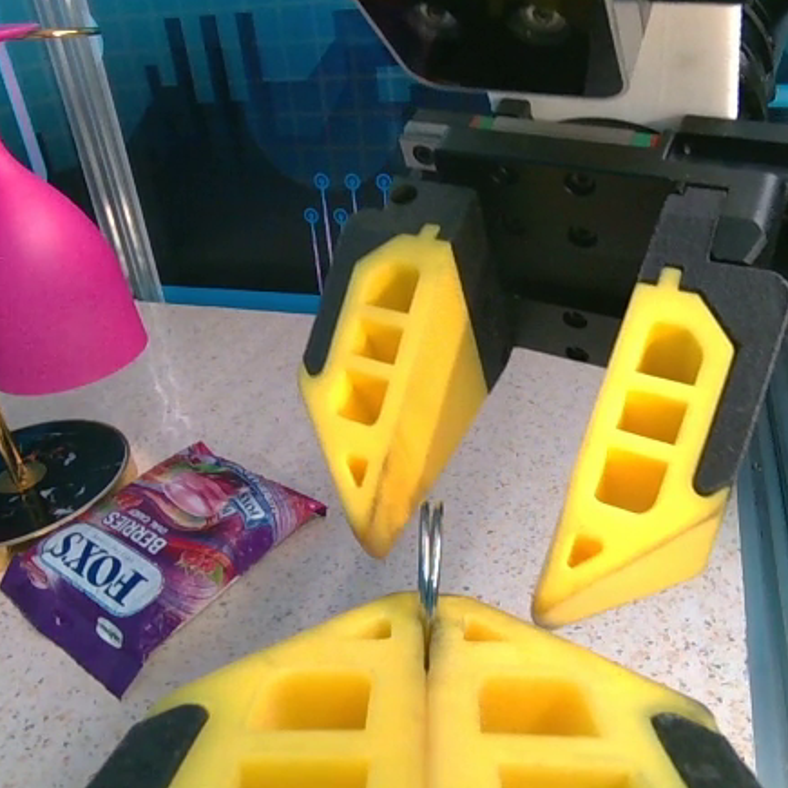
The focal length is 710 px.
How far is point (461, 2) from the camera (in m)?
0.108
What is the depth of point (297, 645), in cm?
7.6
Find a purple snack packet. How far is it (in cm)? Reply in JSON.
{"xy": [122, 576], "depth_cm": 40.4}
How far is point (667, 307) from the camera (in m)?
0.123
